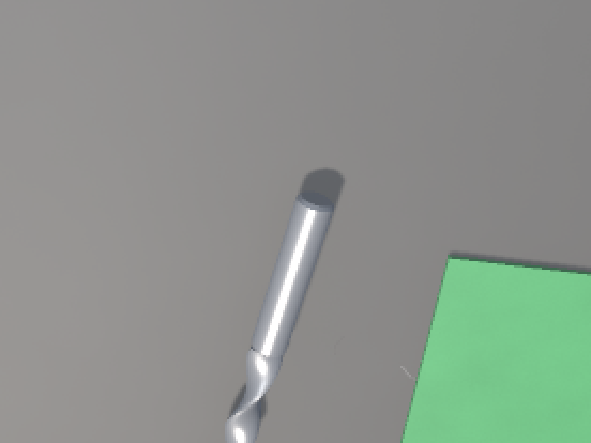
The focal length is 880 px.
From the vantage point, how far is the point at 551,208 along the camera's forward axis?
0.864ft

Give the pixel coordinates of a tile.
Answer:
[577,401]

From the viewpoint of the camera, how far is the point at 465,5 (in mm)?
236

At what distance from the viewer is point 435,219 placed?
264 mm

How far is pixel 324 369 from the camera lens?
0.287 meters

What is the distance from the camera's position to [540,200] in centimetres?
26.2

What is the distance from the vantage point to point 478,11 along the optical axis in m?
0.237
